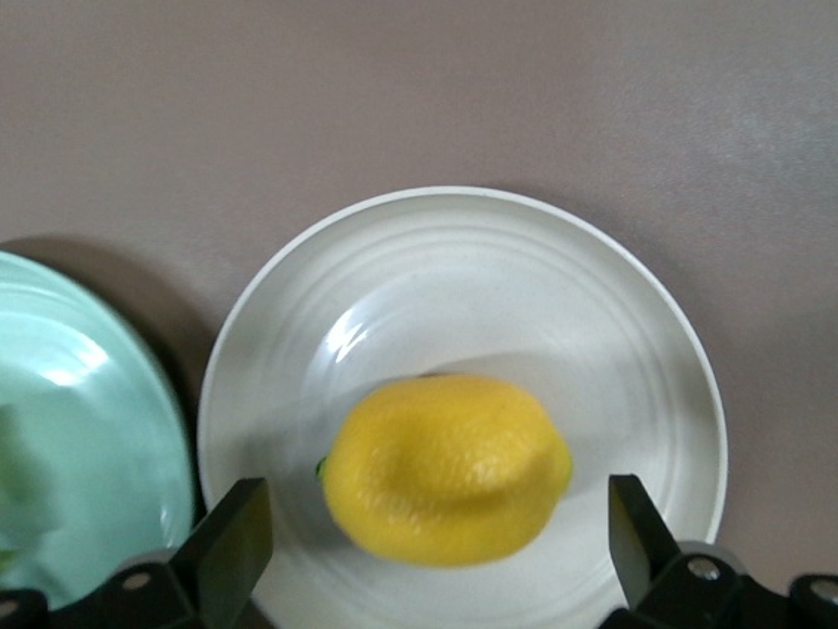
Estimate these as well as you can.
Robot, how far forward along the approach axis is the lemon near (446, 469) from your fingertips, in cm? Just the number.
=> 0.8
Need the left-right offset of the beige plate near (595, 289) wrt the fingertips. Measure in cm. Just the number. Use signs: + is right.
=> 5.4
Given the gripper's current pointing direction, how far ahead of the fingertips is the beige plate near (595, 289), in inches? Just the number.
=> 2.1
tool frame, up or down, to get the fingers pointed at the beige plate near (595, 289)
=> up
